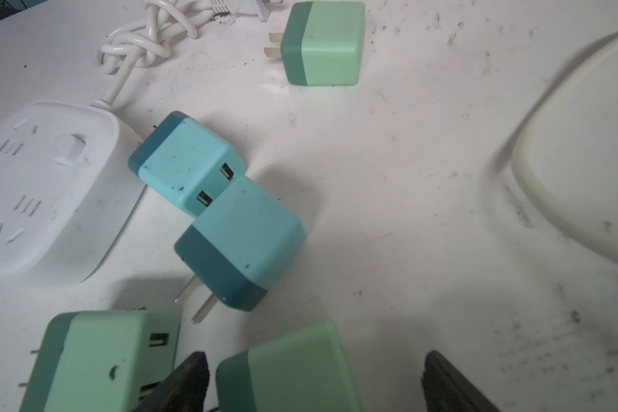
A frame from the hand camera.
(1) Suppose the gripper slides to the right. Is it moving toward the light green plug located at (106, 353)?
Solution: no
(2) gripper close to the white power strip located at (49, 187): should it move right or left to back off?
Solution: right
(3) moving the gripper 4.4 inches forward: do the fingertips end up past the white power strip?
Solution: yes
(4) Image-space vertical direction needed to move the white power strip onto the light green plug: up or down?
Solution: down
